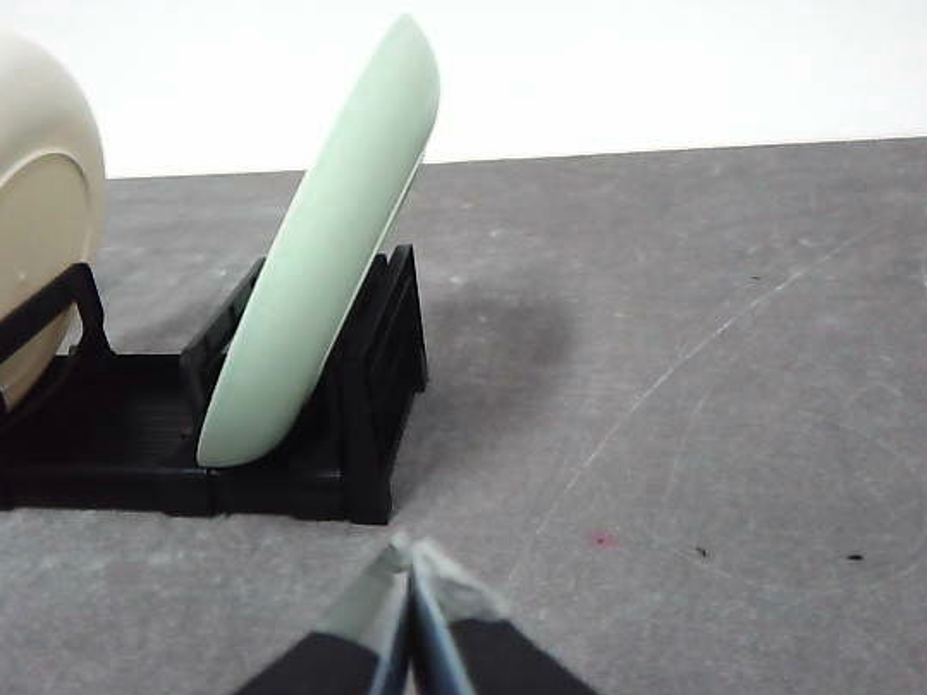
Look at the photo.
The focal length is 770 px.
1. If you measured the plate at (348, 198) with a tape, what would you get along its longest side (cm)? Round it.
Roughly 17 centimeters
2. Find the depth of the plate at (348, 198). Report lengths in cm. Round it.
Roughly 24 centimeters
